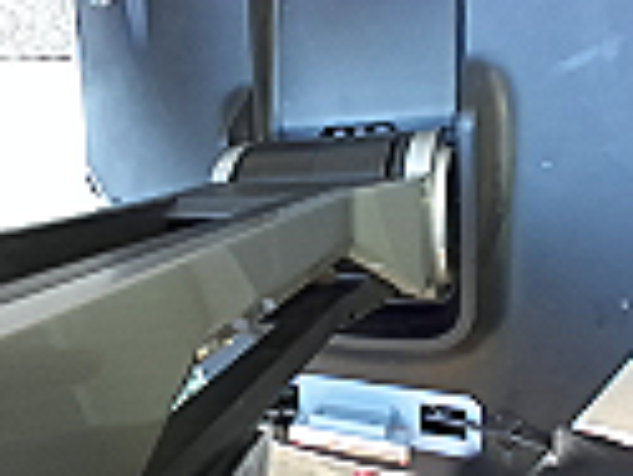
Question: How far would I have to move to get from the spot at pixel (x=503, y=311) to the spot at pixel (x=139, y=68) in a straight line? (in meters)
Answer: Approx. 0.431 m.

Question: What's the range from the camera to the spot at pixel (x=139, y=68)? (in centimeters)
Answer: Approx. 49.2 cm.

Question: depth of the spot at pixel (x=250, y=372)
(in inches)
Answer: Approx. 6.4 in.

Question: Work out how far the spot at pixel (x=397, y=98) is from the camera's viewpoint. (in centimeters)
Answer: Approx. 40.1 cm.

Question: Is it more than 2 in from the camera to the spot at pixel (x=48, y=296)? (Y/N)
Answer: Y.

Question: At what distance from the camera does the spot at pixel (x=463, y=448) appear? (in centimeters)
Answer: Approx. 37.5 cm.

